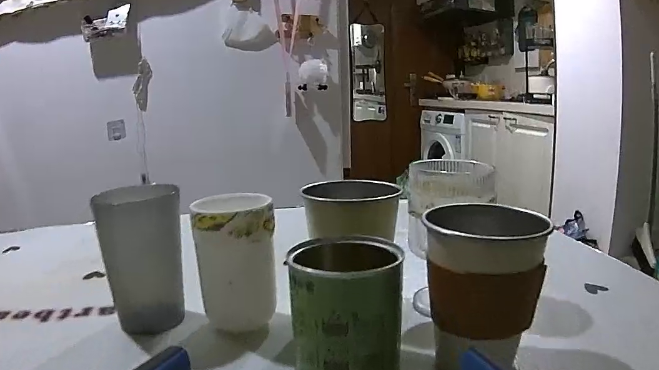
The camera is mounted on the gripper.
From the viewpoint of someone looking back toward the camera, is the white paper cup at (235, 224) right of the green metal cup at (346, 284)?
A: no
B: yes
B: yes

Asked to hand over the left-hand one of the two as seen in the picture, which would you give, the white paper cup at (235, 224) or the green metal cup at (346, 284)?
A: the green metal cup
B: the white paper cup
B: the white paper cup

